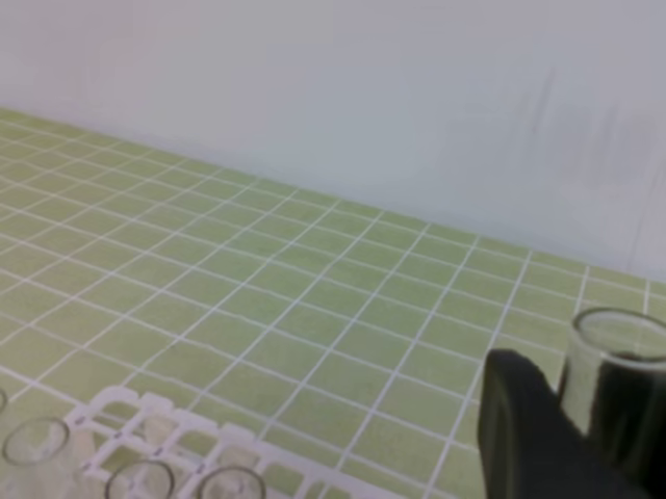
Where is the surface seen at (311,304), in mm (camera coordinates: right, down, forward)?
(-7, 27, 471)

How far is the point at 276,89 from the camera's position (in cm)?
62.4

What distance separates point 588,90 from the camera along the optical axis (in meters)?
0.50

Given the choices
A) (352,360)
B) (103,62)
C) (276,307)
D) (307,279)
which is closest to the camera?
(352,360)

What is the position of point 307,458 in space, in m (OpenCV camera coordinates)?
(-0.008, 0.103, 0.342)

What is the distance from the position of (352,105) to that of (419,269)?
0.18m

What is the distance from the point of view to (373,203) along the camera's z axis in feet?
2.07

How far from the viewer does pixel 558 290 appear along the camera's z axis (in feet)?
1.68

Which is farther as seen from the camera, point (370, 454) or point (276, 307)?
point (276, 307)

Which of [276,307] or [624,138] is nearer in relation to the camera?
[276,307]

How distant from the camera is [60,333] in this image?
42.1 cm

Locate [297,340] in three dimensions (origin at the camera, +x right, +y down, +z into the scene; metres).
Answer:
(-0.017, 0.050, 0.431)

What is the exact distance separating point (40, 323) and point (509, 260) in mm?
374

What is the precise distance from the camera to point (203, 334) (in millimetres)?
431

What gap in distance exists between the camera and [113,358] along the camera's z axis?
0.40 meters

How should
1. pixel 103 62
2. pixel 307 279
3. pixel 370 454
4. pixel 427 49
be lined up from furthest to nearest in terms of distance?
pixel 103 62 → pixel 427 49 → pixel 307 279 → pixel 370 454

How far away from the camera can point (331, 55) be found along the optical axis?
0.58 meters

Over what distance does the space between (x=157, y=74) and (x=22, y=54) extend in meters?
0.20

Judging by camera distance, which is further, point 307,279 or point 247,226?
point 247,226

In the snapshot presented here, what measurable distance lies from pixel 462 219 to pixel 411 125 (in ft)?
0.33

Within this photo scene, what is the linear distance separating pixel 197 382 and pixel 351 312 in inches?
5.12

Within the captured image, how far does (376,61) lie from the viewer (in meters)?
0.57

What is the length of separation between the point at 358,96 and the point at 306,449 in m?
0.36
